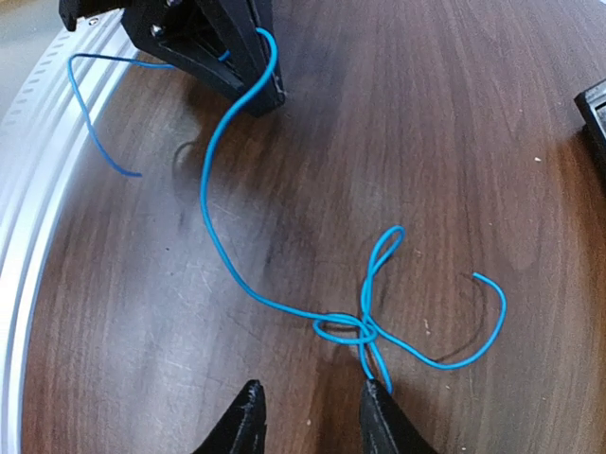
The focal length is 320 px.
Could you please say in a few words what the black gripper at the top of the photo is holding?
A thin blue cord

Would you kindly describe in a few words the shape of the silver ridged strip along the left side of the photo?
A long, curved arc

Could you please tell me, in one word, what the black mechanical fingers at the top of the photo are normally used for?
Grasping

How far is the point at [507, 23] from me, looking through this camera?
0.211 m

